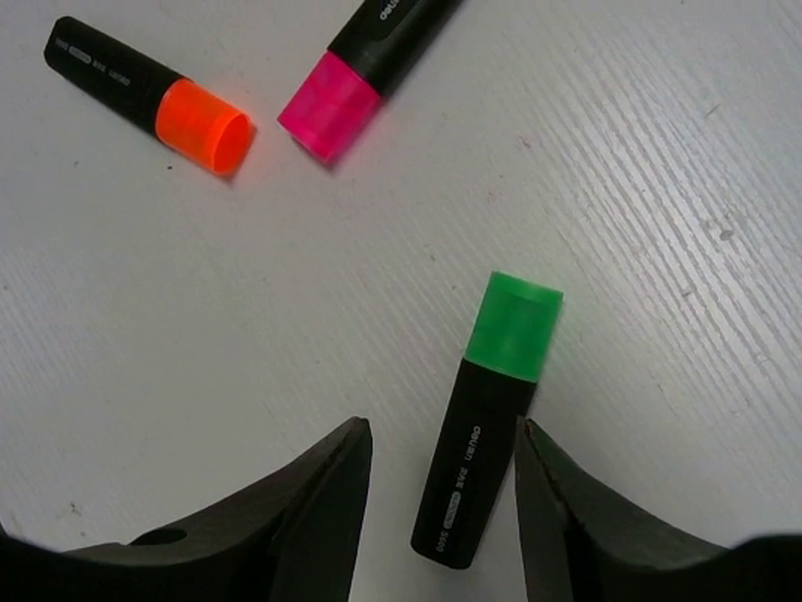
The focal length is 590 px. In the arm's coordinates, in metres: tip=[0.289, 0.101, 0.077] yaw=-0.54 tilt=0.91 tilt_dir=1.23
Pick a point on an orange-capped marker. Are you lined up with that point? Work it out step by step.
Orange-capped marker: at (163, 104)
Spot straight below the gripper: (485, 416)
Error right in the image ≈ -0.129 m
Error up in the image ≈ 0.121 m
Image right, in the arm's axes = (cos(yaw), sin(yaw)) = (cos(-0.54), sin(-0.54)) = (0.858, -0.514)
Image up, in the arm's axes = (-sin(yaw), cos(yaw)) = (0.514, 0.858)
Move = error right × image right + error up × image up = -0.129 × (0.858, -0.514) + 0.121 × (0.514, 0.858) = (-0.048, 0.170) m
Target = tip + move = (0.289, 0.101) + (-0.048, 0.170) = (0.241, 0.271) m
Distance to move = √((-0.048)² + 0.170²) = 0.177 m
Lined up (within 0.02 m)? 0.177 ≥ 0.02, so no
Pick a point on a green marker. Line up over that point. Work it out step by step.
Green marker: at (500, 370)
Spot straight below the gripper: (485, 416)
Error right in the image ≈ 0.005 m
Error up in the image ≈ 0.016 m
Image right, in the arm's axes = (cos(yaw), sin(yaw)) = (cos(-0.54), sin(-0.54)) = (0.858, -0.514)
Image up, in the arm's axes = (-sin(yaw), cos(yaw)) = (0.514, 0.858)
Move = error right × image right + error up × image up = 0.005 × (0.858, -0.514) + 0.016 × (0.514, 0.858) = (0.013, 0.011) m
Target = tip + move = (0.289, 0.101) + (0.013, 0.011) = (0.302, 0.112) m
Distance to move = √(0.013² + 0.011²) = 0.017 m
Lined up to begin with (within 0.02 m)? 0.017 < 0.02, so yes
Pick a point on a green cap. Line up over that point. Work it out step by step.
Green cap: at (519, 310)
Spot straight below the gripper: (485, 416)
Error right in the image ≈ 0.012 m
Error up in the image ≈ 0.036 m
Image right, in the arm's axes = (cos(yaw), sin(yaw)) = (cos(-0.54), sin(-0.54)) = (0.858, -0.514)
Image up, in the arm's axes = (-sin(yaw), cos(yaw)) = (0.514, 0.858)
Move = error right × image right + error up × image up = 0.012 × (0.858, -0.514) + 0.036 × (0.514, 0.858) = (0.029, 0.025) m
Target = tip + move = (0.289, 0.101) + (0.029, 0.025) = (0.318, 0.126) m
Distance to move = √(0.029² + 0.025²) = 0.038 m
Lined up to begin with (within 0.02 m)? 0.038 ≥ 0.02, so no
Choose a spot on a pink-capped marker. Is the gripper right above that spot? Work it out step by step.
Pink-capped marker: at (380, 44)
Spot straight below the gripper: (485, 416)
Error right in the image ≈ -0.038 m
Error up in the image ≈ 0.133 m
Image right, in the arm's axes = (cos(yaw), sin(yaw)) = (cos(-0.54), sin(-0.54)) = (0.858, -0.514)
Image up, in the arm's axes = (-sin(yaw), cos(yaw)) = (0.514, 0.858)
Move = error right × image right + error up × image up = -0.038 × (0.858, -0.514) + 0.133 × (0.514, 0.858) = (0.036, 0.134) m
Target = tip + move = (0.289, 0.101) + (0.036, 0.134) = (0.325, 0.235) m
Distance to move = √(0.036² + 0.134²) = 0.139 m
Lined up (within 0.02 m)? 0.139 ≥ 0.02, so no
